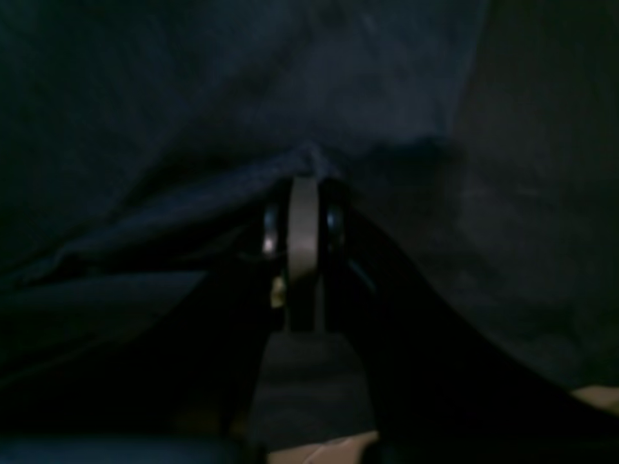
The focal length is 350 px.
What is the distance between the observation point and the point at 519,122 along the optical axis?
0.140 m

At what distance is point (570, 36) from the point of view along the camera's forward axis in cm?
12.8

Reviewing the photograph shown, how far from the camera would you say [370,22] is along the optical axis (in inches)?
4.91

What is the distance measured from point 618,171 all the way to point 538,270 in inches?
2.07

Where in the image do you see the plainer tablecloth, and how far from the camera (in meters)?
[576, 226], 0.156 meters

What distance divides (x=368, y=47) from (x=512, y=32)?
2.08 inches

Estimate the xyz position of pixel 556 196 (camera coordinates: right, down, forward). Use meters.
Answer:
(0.107, -0.015, 0.151)

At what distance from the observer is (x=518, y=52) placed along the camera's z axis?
0.130 meters

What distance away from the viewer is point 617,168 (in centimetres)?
14.8

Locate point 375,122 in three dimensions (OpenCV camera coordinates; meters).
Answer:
(0.026, -0.043, 0.139)

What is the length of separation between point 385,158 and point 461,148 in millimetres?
31

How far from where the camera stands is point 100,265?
14.4 centimetres

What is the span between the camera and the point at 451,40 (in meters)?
0.128

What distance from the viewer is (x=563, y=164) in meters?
0.146
